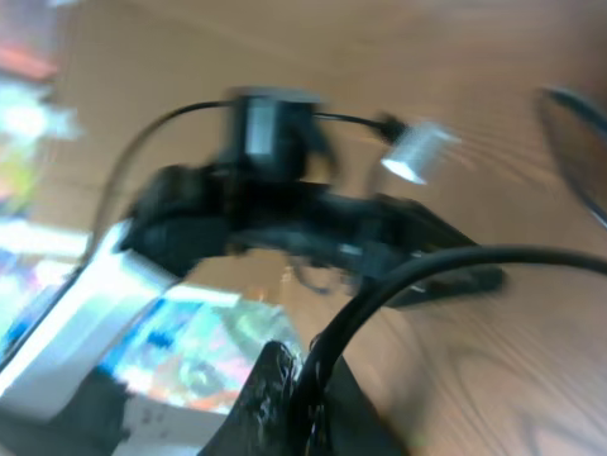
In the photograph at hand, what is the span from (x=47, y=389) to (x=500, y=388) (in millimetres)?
425

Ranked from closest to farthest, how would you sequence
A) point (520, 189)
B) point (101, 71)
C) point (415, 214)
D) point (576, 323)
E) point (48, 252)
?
1. point (415, 214)
2. point (576, 323)
3. point (520, 189)
4. point (101, 71)
5. point (48, 252)

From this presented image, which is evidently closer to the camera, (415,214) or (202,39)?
(415,214)

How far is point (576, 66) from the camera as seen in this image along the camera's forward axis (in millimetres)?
420

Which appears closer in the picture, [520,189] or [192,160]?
[520,189]

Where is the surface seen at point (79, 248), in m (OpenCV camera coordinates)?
(-0.506, 0.047, 0.912)

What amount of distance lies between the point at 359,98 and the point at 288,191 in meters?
0.625

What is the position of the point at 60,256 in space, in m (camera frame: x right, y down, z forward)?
(-0.545, 0.064, 0.903)

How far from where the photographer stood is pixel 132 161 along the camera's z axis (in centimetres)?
89.1

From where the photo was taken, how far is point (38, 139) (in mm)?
829

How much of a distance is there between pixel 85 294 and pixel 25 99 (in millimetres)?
712

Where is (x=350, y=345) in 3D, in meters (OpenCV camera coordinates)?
(0.082, 0.203, 0.713)

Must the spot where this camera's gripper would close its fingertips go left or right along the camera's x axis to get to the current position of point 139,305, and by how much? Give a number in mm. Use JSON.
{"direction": "left", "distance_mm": 123}

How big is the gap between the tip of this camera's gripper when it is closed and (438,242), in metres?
0.208

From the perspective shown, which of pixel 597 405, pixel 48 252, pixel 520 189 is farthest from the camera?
pixel 48 252

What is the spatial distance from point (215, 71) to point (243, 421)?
0.918 metres

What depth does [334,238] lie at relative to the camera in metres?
0.303

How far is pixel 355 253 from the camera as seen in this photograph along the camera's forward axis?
0.284 meters

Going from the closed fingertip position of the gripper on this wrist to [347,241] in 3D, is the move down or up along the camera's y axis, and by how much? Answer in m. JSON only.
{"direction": "up", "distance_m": 0.025}

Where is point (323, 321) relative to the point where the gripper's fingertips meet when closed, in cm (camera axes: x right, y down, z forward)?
(4.1, 15.2, 73.3)

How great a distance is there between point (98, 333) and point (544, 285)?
408 mm

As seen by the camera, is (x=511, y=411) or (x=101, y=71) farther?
(x=101, y=71)

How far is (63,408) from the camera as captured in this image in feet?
1.202

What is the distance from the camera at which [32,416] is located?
0.330 meters

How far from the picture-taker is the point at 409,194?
64.4 cm

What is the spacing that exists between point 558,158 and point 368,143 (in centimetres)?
41.0

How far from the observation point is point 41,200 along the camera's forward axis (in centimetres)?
86.1
